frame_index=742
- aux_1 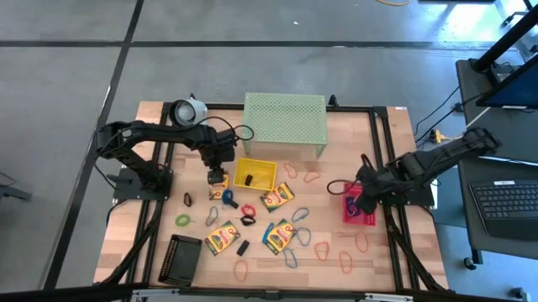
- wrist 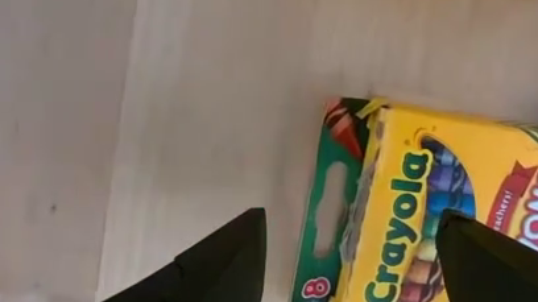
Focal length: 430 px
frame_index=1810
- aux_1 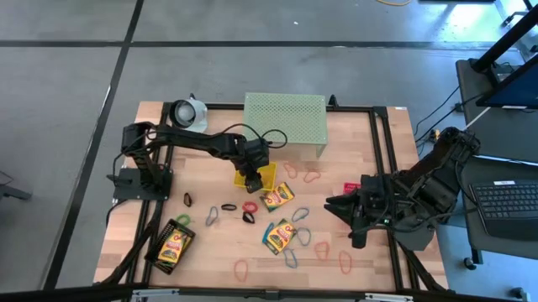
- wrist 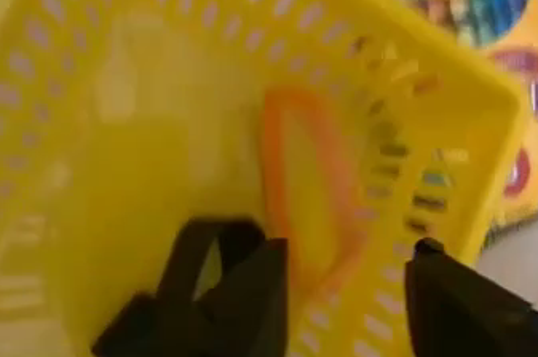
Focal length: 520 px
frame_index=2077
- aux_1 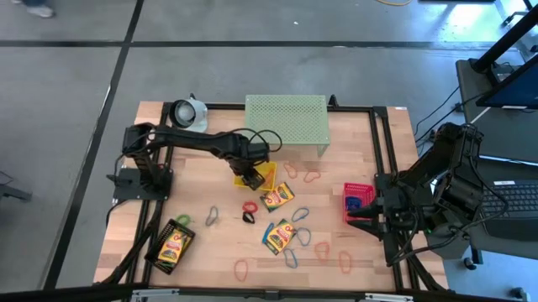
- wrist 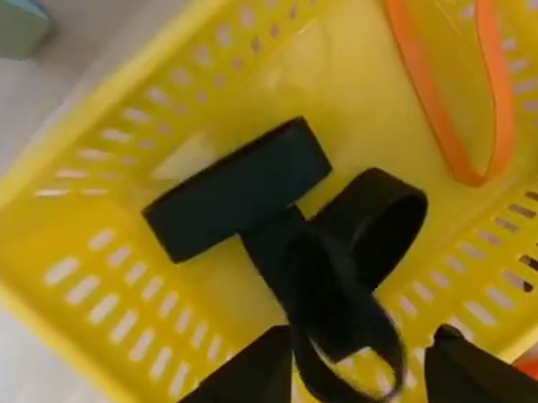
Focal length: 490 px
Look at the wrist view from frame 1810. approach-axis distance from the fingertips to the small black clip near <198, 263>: 0.024 m
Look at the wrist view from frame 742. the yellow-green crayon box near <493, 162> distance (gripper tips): 0.051 m
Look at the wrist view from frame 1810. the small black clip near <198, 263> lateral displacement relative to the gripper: left: 0.036 m
